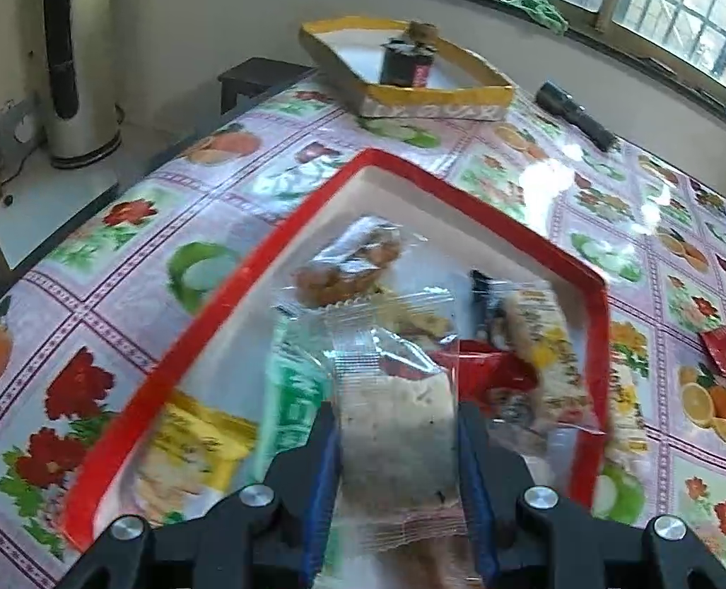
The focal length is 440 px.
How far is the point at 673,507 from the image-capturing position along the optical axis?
20.5 cm

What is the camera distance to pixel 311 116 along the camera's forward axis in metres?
0.377

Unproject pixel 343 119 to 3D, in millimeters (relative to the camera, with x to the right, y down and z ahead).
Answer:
(-20, -165, 385)

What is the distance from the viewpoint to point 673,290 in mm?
361

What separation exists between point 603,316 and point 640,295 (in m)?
0.128

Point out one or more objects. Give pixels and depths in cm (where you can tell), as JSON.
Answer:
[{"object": "green packet", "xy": [295, 400], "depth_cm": 18.0}, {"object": "dark bottle", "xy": [409, 58], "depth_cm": 41.8}, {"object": "long yellow-printed bar", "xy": [542, 365]}, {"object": "red packet", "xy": [493, 372], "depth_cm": 17.0}, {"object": "red tray", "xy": [189, 351], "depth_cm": 18.5}, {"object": "yellow packet", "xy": [189, 450], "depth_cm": 16.0}]

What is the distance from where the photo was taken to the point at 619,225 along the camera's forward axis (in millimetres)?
422

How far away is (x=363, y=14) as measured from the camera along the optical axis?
119.9 centimetres

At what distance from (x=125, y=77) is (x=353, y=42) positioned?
1619 millimetres

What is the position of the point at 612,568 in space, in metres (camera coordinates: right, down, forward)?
(0.043, 0.048, 0.056)

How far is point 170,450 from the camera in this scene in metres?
0.159

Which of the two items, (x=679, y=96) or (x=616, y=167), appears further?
(x=679, y=96)

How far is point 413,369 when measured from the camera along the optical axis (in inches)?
4.77

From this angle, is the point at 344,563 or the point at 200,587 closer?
the point at 200,587

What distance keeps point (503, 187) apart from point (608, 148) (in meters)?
0.344

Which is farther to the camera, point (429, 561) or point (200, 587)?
point (429, 561)

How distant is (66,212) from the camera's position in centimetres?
136.1

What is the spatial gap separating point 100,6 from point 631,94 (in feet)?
6.370
